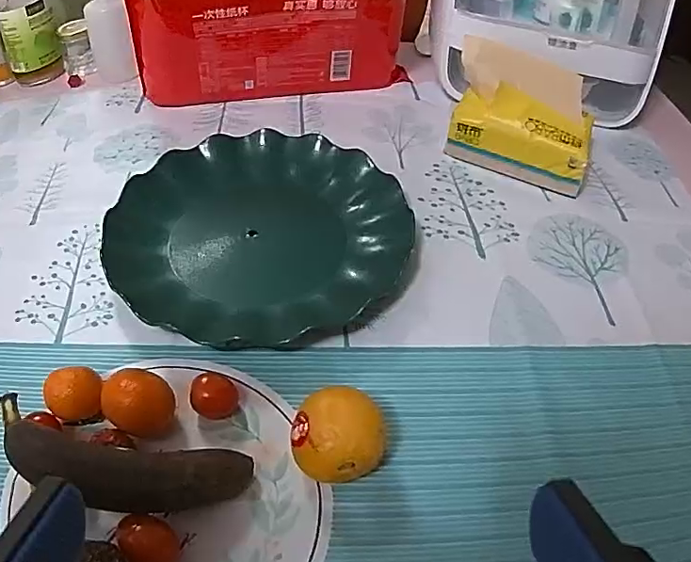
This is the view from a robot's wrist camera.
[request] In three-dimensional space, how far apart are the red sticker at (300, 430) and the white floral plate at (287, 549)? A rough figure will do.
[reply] Best guess: 7 centimetres.
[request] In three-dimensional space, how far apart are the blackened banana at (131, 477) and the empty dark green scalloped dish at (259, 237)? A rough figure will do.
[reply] Best guess: 23 centimetres.
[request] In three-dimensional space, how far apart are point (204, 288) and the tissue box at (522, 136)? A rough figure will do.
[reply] Best guess: 31 centimetres.
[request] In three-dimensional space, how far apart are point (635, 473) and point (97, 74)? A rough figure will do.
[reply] Best guess: 73 centimetres.
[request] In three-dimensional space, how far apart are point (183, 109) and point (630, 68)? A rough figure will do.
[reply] Best guess: 49 centimetres.
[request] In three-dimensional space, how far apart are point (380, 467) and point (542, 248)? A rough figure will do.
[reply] Best guess: 25 centimetres.
